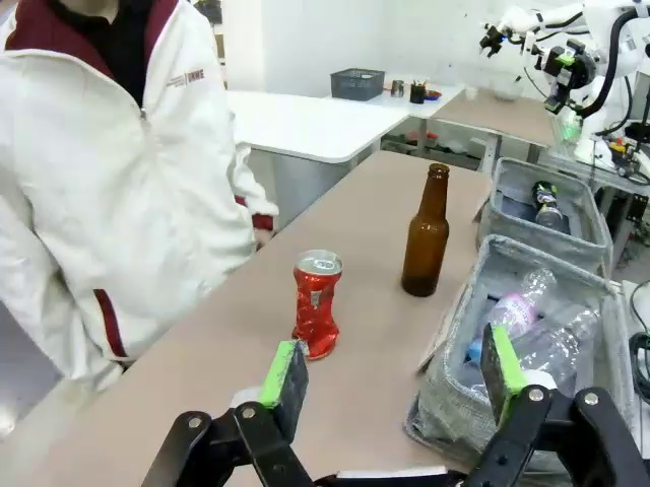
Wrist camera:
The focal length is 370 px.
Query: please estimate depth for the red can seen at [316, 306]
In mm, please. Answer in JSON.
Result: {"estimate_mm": 397}
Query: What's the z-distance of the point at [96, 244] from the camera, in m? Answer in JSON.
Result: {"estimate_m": 0.395}
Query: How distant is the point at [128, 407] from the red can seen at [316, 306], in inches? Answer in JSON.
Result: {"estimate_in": 10.1}
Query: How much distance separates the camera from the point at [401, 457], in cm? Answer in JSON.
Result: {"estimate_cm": 32.9}
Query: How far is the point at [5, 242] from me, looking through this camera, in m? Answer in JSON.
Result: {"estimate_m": 0.324}
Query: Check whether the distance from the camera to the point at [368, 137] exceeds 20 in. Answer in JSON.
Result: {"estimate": true}
